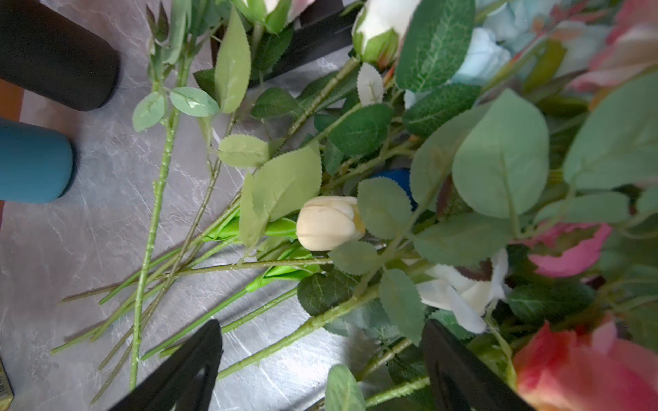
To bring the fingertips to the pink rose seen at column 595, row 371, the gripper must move 4 inches right, 0 inches down and 0 inches back.
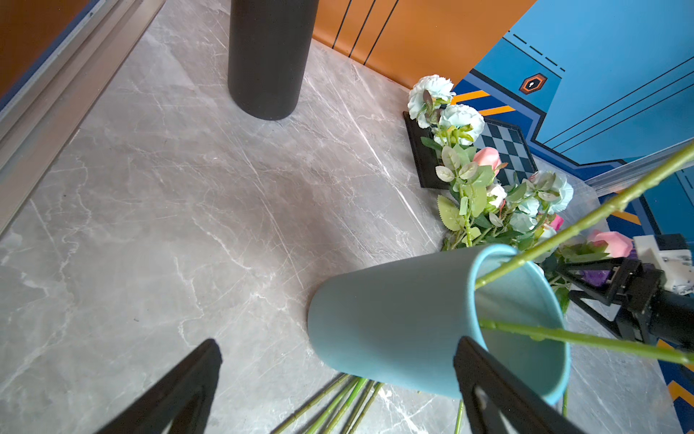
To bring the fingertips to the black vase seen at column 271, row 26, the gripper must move 3 inches left, 5 inches up and 9 inches forward.
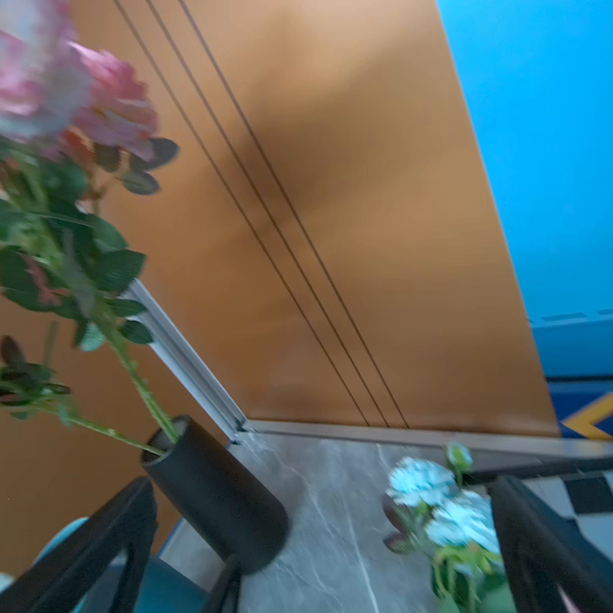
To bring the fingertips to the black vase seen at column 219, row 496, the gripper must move 5 inches left, 12 inches down and 8 inches forward.
